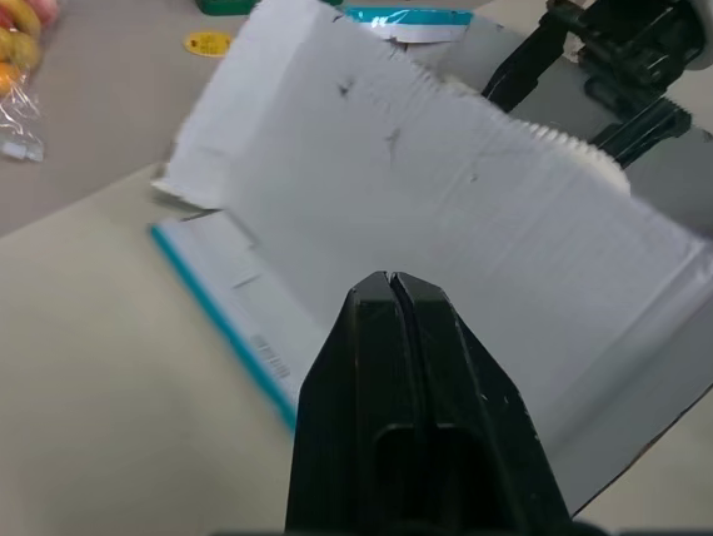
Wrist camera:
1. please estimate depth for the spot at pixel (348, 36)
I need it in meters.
about 0.226 meters
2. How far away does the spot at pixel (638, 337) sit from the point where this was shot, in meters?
about 0.159 meters
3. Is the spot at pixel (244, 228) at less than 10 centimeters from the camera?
no
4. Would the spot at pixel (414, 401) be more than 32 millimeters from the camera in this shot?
yes
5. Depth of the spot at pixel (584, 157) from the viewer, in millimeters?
about 173 millimeters
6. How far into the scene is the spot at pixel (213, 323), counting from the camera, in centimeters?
about 23.6 centimeters
